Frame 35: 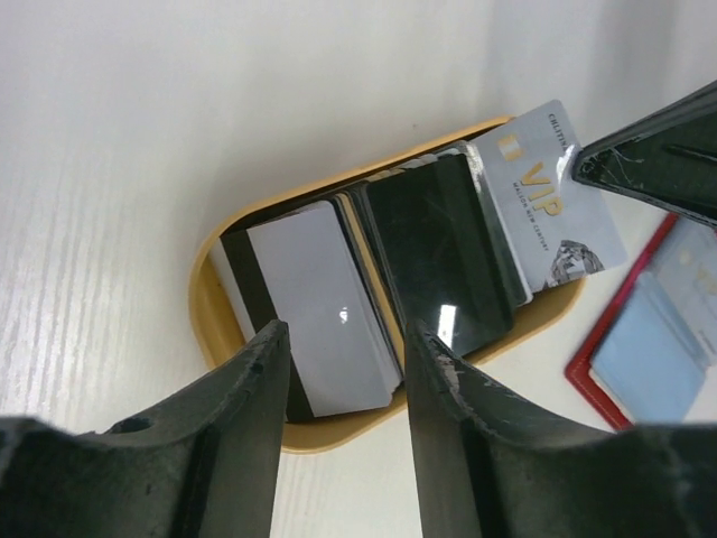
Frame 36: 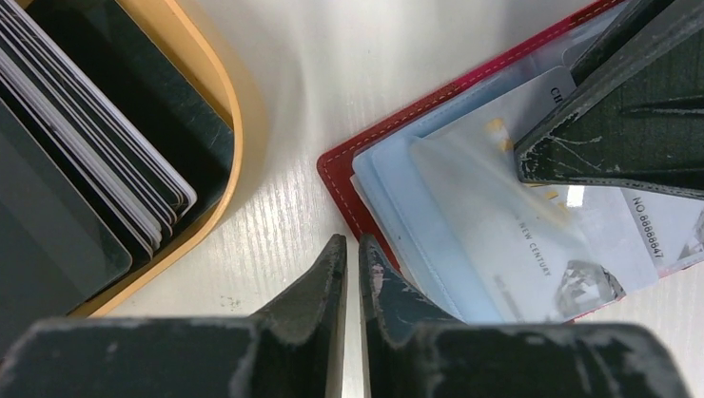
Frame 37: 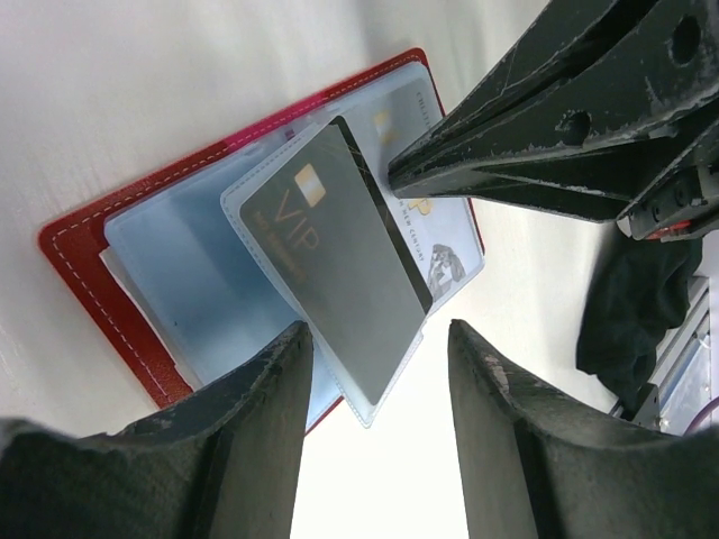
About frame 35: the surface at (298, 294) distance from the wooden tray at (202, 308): 3.7 cm
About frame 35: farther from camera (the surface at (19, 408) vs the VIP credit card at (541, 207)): The VIP credit card at (541, 207)
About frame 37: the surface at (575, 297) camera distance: 32.7 cm
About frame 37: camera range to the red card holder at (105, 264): 13.2 cm
